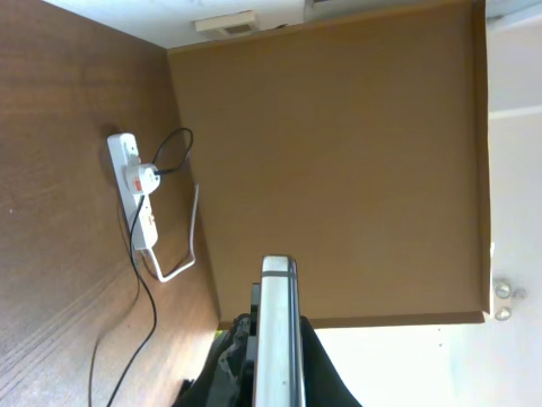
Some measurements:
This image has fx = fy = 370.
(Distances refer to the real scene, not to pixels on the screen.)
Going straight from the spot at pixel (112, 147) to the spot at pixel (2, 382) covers 369 millimeters.
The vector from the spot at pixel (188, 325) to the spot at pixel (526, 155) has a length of 2682 millimeters.
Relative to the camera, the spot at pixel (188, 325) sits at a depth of 865 millimeters.
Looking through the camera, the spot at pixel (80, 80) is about 559 millimeters away.
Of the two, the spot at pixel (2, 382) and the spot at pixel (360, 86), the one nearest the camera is the spot at pixel (2, 382).
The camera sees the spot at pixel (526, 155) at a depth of 2534 millimeters.
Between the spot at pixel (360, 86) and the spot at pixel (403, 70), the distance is 112 millimeters.
